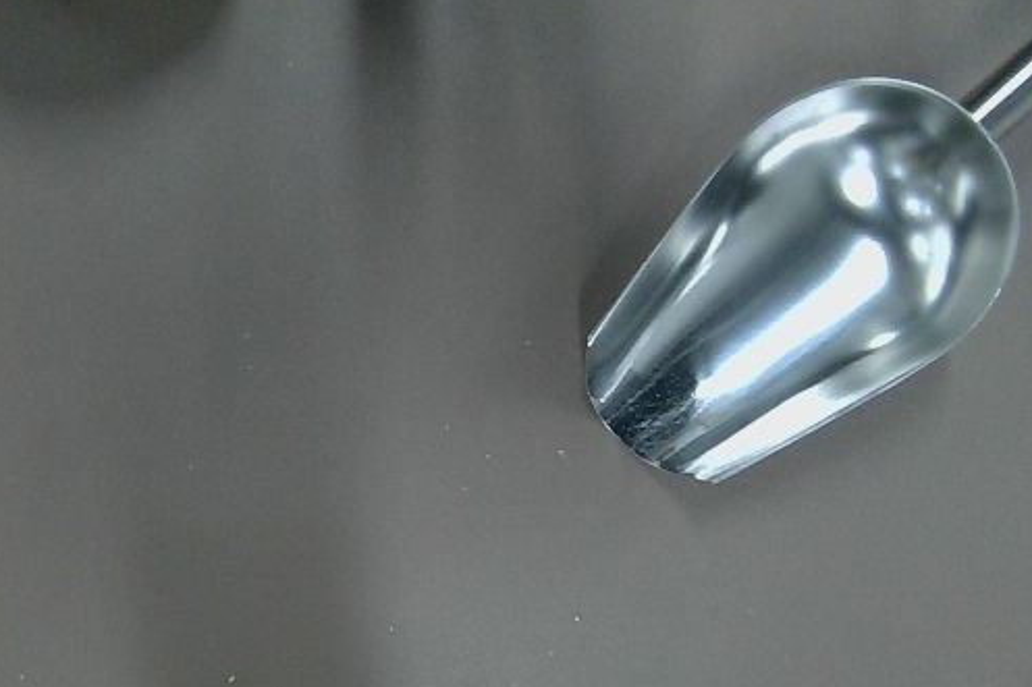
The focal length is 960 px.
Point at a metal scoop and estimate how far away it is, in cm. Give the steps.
Location: (846, 248)
Edges: (783, 110), (932, 359)
Apparent size = sqrt((932 - 783)**2 + (359 - 110)**2) = 290 px
Real size ~ 9.9 cm
Distance from the camera = focal length * real size / apparent size = 960 * 9.9 / 290 = 32.8 cm
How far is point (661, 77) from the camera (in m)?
0.35
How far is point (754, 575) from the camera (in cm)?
35.7
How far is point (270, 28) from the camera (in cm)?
35.4
